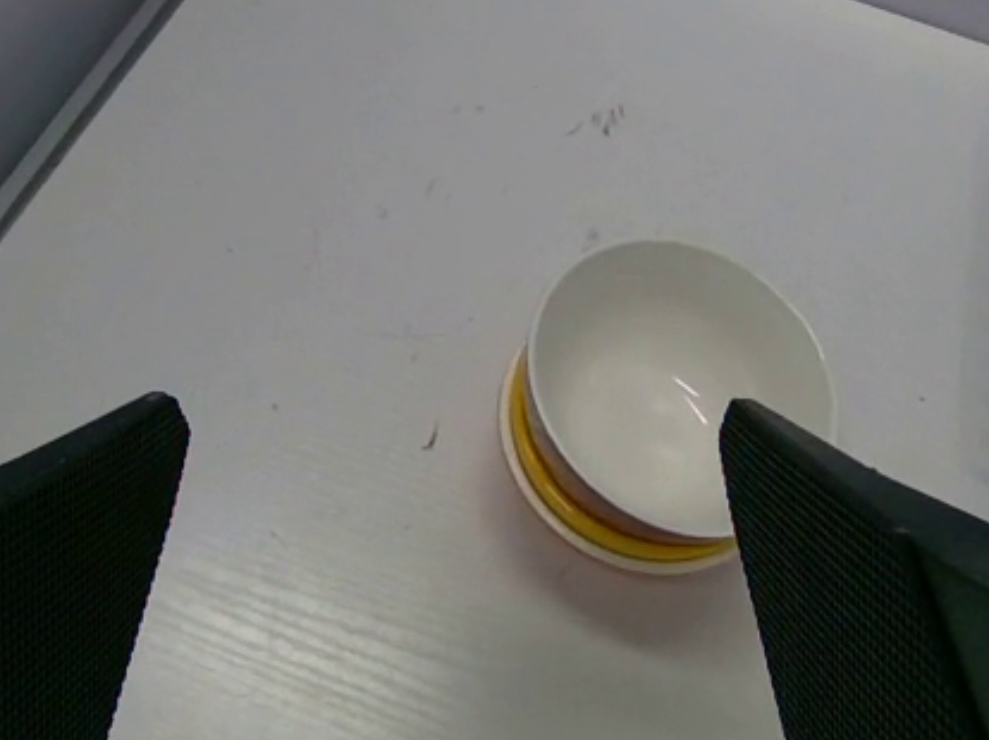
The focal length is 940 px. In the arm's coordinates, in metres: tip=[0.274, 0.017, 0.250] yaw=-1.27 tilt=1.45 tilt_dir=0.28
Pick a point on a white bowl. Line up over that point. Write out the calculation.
White bowl: pixel (658, 333)
Where the gripper would land: (373, 692)
Gap right in the picture ≈ 0.100 m
Gap up in the picture ≈ 0.125 m
Picture right, in the arm's axes = (cos(yaw), sin(yaw)) = (cos(-1.27), sin(-1.27)) = (0.296, -0.955)
Picture up, in the arm's axes = (-sin(yaw), cos(yaw)) = (0.955, 0.296)
Move = gap right × picture right + gap up × picture up = 0.100 × (0.296, -0.955) + 0.125 × (0.955, 0.296) = (0.149, -0.059) m
Target = tip + move = (0.274, 0.017) + (0.149, -0.059) = (0.423, -0.042) m
Distance to move = √(0.149² + (-0.059)²) = 0.160 m
Already lined up (within 0.02 m)? 0.160 ≥ 0.02, so no
